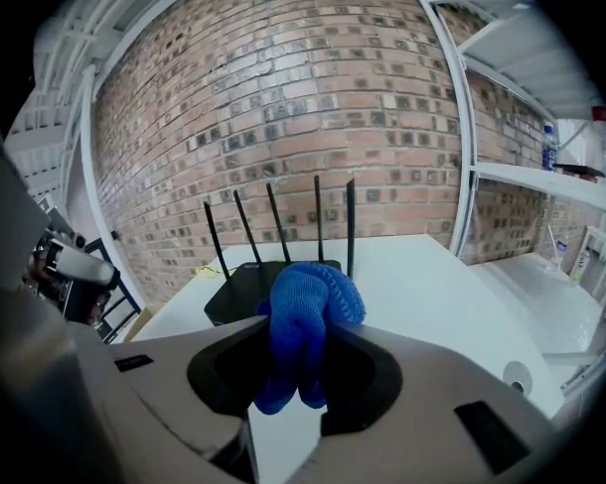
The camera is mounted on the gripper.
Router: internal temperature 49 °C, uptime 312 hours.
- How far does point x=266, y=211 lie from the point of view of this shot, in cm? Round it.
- 55 centimeters
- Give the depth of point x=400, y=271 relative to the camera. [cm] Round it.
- 34 centimeters
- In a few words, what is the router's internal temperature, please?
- 49 °C
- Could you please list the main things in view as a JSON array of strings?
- ["brick wall", "white table", "black router with antennas", "blue knitted item", "gripper jaws", "white shelves"]
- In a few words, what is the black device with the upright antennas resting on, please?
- On the white table.
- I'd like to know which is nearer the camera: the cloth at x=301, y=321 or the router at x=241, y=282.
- The cloth
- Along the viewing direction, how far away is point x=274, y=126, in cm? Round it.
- 42 centimeters
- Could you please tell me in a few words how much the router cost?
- I can't tell from the photo.
